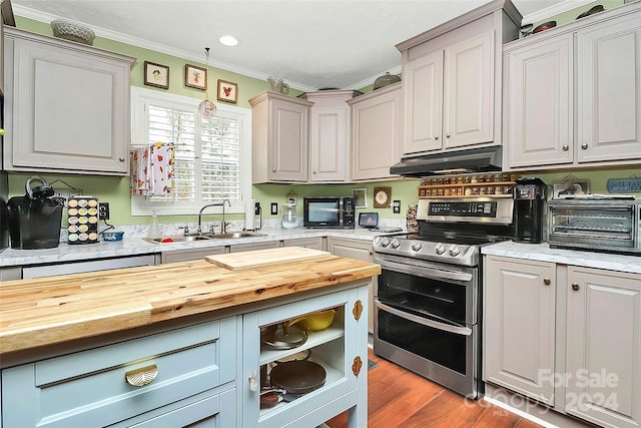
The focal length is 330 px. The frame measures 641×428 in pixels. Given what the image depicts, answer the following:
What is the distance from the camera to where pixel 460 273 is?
2084 mm

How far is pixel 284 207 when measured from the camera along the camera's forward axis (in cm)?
379

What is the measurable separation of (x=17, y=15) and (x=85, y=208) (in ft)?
4.87

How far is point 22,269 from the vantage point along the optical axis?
1.81 metres

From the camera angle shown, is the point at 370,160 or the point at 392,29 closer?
the point at 392,29

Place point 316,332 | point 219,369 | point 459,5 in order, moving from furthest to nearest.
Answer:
point 459,5
point 316,332
point 219,369

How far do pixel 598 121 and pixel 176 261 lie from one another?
9.11ft

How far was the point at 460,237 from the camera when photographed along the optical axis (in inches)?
102

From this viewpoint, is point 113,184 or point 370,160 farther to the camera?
point 370,160

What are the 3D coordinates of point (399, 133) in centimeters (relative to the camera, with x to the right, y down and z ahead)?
(72, -73, 297)

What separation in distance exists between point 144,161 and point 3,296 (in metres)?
1.85

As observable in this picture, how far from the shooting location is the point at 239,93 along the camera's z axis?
3420 mm

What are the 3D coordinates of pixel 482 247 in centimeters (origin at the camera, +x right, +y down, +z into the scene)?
(103, 21, 208)

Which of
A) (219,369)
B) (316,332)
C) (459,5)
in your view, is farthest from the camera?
(459,5)

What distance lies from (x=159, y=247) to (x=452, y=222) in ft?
7.39

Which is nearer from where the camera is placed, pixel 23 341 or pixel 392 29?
pixel 23 341

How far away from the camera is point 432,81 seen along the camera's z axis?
2.59 m

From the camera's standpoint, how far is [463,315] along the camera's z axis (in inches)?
82.4

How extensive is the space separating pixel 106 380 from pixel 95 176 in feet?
7.49

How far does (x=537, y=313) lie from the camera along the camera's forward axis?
1853 mm

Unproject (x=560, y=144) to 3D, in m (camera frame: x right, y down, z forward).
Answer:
(1.47, -0.42, 2.00)

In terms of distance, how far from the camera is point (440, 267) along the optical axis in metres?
2.20

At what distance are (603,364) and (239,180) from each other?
3111mm
